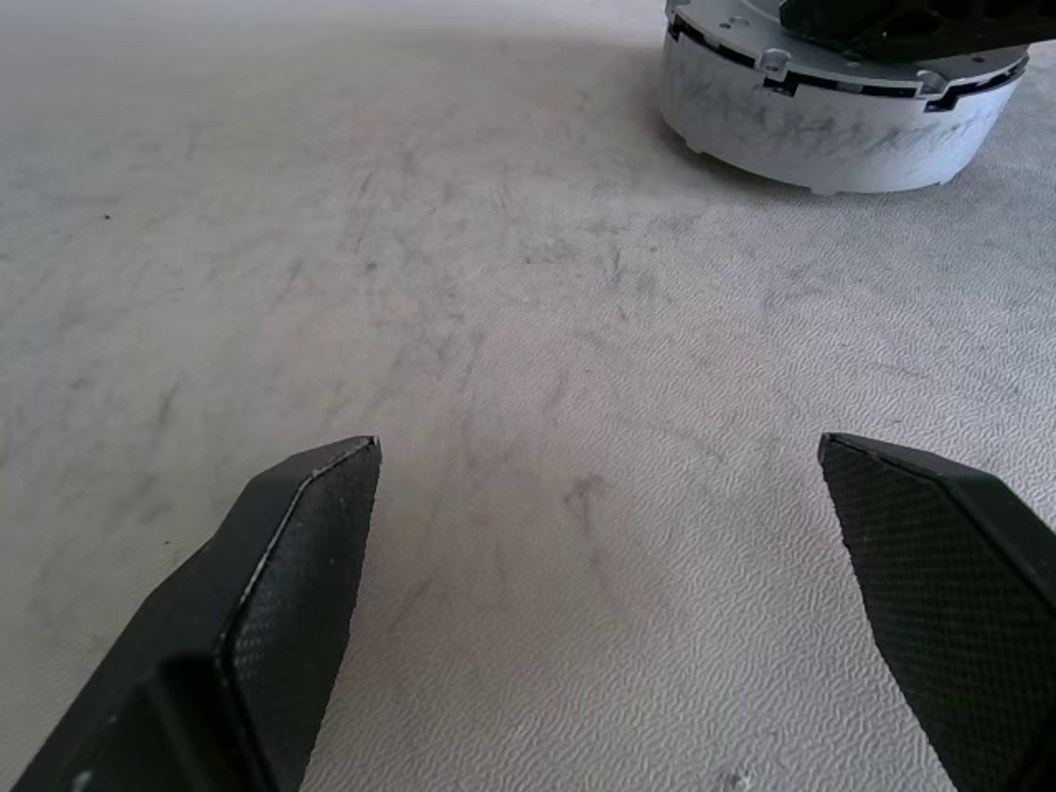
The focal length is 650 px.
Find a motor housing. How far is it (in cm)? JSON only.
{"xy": [827, 142], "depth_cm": 15.6}
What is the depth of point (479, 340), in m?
0.133
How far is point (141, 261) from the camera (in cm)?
14.7
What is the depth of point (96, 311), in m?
0.135
